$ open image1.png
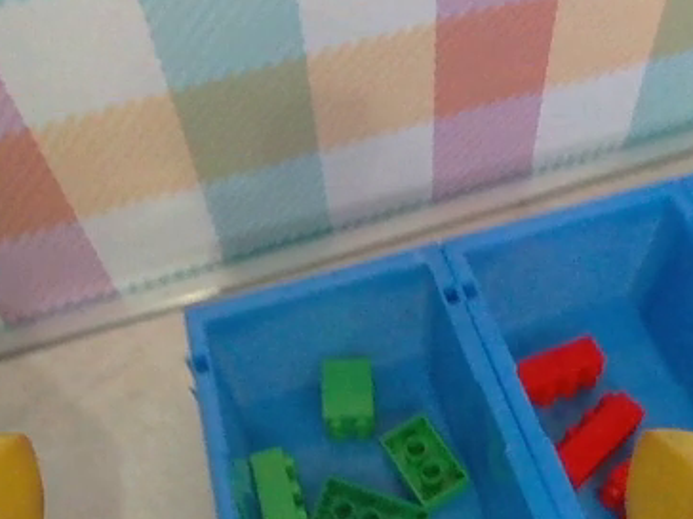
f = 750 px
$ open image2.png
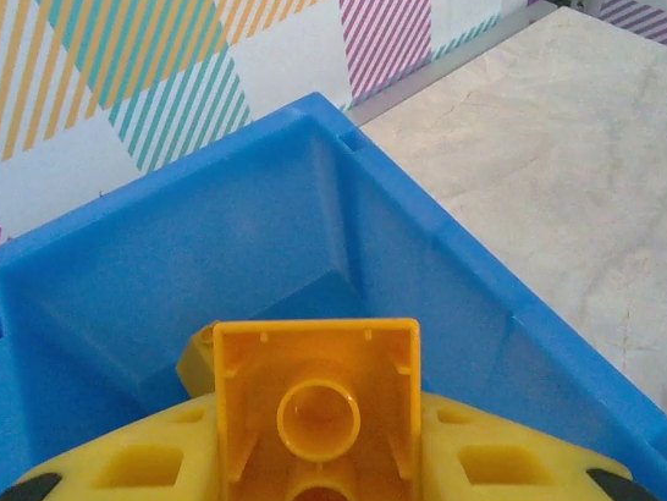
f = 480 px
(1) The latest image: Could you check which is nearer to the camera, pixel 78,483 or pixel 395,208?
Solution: Pixel 78,483.
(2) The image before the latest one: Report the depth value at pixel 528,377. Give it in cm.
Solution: 47.2 cm.
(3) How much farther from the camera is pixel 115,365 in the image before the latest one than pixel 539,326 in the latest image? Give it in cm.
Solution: 40.1 cm.
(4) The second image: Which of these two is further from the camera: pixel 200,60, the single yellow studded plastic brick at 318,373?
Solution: Pixel 200,60.
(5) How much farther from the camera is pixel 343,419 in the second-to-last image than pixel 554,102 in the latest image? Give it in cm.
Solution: 12.1 cm.
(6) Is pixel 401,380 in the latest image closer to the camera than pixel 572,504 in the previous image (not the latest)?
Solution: Yes.
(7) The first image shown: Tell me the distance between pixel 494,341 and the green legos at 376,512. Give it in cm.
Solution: 12.6 cm.
